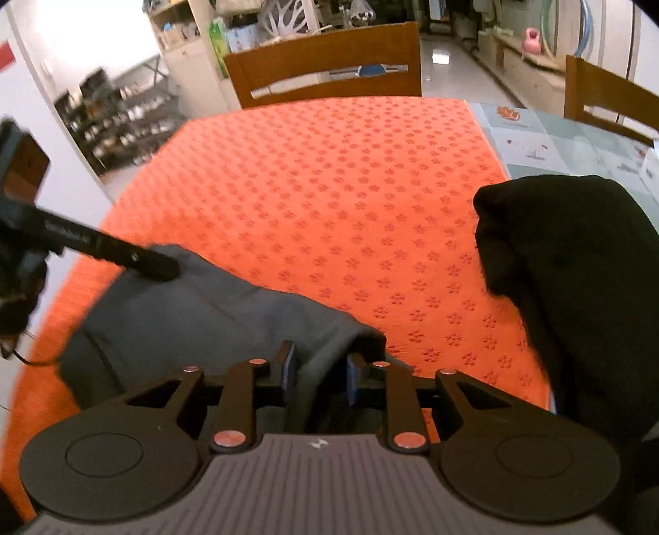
Report the depth value at the surface at (438, 398). ~3 inches.
Between the surface at (162, 109) and the surface at (382, 302), what's the distance? ~106 inches.
Does the gap between the lens and the surface at (531, 340) exceed 3.5 inches? (Y/N) Y.
How far from the camera would you say the surface at (132, 108) is? ~80 inches.
If you stretched a string from the surface at (531, 340) straight to the surface at (393, 69), how long would it be? ~25 inches.
How much farther into the scene does the surface at (162, 109) lie than the surface at (316, 79)? ~57 inches.
What's the z-distance of the surface at (393, 69) from the camera? ~22 inches.
